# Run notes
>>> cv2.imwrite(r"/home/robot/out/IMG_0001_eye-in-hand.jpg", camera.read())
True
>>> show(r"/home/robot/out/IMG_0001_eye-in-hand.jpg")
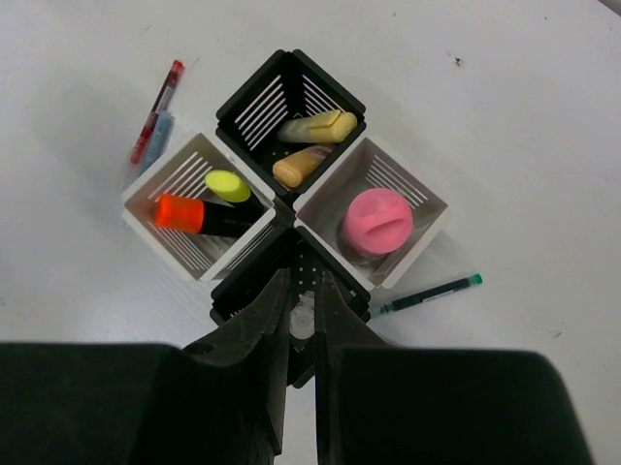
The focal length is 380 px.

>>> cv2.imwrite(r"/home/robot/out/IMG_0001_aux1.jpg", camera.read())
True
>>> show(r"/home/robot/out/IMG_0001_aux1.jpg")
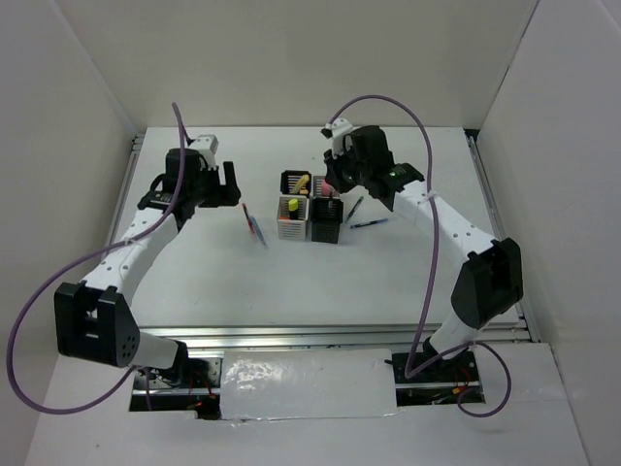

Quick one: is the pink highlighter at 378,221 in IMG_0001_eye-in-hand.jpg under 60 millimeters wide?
Yes.

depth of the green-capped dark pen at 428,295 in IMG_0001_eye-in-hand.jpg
349 millimeters.

